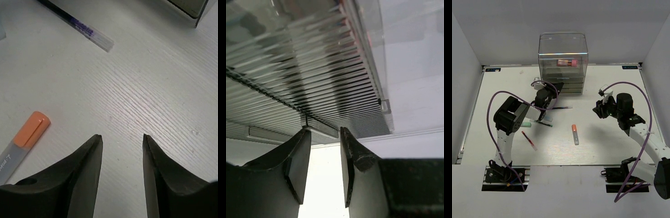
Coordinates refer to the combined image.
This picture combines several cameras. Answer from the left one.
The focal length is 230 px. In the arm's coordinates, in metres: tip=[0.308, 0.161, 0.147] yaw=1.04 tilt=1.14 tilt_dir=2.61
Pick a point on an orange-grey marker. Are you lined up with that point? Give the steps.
Orange-grey marker: pixel (16, 150)
Spot straight below the gripper: (125, 157)
Offset right in the image ≈ -0.128 m
Offset up in the image ≈ 0.005 m
Image right, in the arm's axes = (cos(yaw), sin(yaw)) = (cos(1.04), sin(1.04)) = (0.506, 0.862)
Image up, in the arm's axes = (-sin(yaw), cos(yaw)) = (-0.862, 0.506)
Move = offset right × image right + offset up × image up = -0.128 × (0.506, 0.862) + 0.005 × (-0.862, 0.506) = (-0.069, -0.108) m
Target = tip + move = (0.308, 0.161) + (-0.069, -0.108) = (0.239, 0.053) m
Length of the move = √((-0.069)² + (-0.108)²) = 0.128 m
Lined up (within 0.02 m)? 0.128 ≥ 0.02, so no
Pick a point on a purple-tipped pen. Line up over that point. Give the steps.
Purple-tipped pen: pixel (69, 20)
Spot straight below the gripper: (125, 157)
Offset right in the image ≈ -0.079 m
Offset up in the image ≈ 0.181 m
Image right, in the arm's axes = (cos(yaw), sin(yaw)) = (cos(1.04), sin(1.04)) = (0.506, 0.862)
Image up, in the arm's axes = (-sin(yaw), cos(yaw)) = (-0.862, 0.506)
Move = offset right × image right + offset up × image up = -0.079 × (0.506, 0.862) + 0.181 × (-0.862, 0.506) = (-0.196, 0.023) m
Target = tip + move = (0.308, 0.161) + (-0.196, 0.023) = (0.112, 0.184) m
Length of the move = √((-0.196)² + 0.023²) = 0.197 m
Lined up before moving (within 0.02 m)? 0.197 ≥ 0.02, so no
